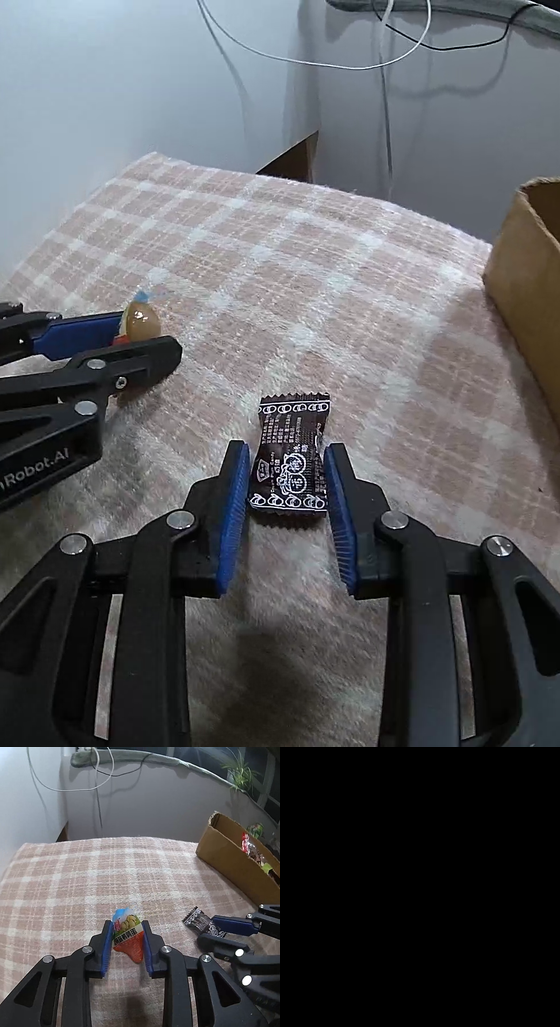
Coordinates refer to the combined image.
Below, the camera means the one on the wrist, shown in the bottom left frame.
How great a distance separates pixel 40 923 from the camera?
0.11m

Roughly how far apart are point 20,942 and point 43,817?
35.3 cm

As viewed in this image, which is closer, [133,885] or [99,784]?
[133,885]

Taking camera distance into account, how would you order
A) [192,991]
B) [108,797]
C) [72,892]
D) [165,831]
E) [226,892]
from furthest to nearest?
[165,831] → [108,797] → [226,892] → [72,892] → [192,991]

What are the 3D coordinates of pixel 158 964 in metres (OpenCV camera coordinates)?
(0.012, 0.046, 0.070)

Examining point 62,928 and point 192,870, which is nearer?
point 62,928

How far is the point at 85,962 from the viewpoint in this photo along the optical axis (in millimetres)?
64

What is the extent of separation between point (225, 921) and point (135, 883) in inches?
4.47

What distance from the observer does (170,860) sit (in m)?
0.19

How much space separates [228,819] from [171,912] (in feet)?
0.94

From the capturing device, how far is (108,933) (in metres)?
0.10

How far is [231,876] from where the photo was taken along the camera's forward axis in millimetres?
183

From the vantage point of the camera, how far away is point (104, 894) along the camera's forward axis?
140 millimetres

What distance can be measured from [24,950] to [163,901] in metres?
0.16

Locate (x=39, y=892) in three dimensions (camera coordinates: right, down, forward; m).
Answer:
(-0.120, 0.005, 0.126)

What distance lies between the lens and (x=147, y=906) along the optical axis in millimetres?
140

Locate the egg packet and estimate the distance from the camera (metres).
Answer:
(128, 935), 0.104 metres

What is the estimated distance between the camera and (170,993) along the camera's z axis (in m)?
0.05
